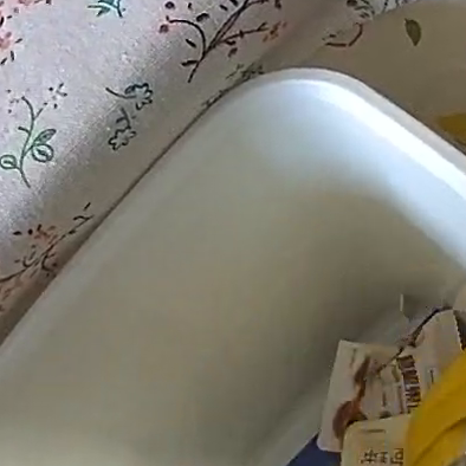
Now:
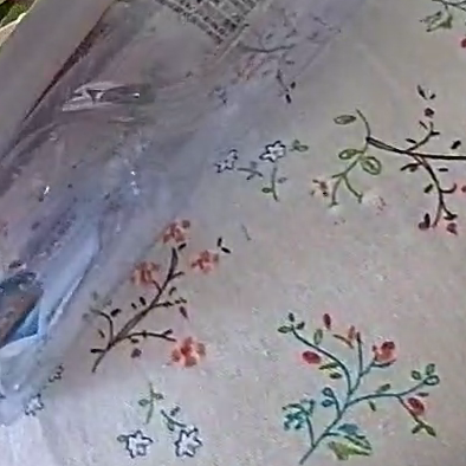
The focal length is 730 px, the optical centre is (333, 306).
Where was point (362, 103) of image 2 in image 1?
out of view
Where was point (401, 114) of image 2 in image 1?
out of view
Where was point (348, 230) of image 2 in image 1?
out of view
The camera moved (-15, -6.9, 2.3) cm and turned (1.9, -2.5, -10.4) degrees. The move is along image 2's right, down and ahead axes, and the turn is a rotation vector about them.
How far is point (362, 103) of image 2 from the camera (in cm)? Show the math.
In image 1: out of view, so can't triangulate
Estimated depth ≈ 24.7 cm
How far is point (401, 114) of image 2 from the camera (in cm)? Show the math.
In image 1: out of view, so can't triangulate
Estimated depth ≈ 24.1 cm
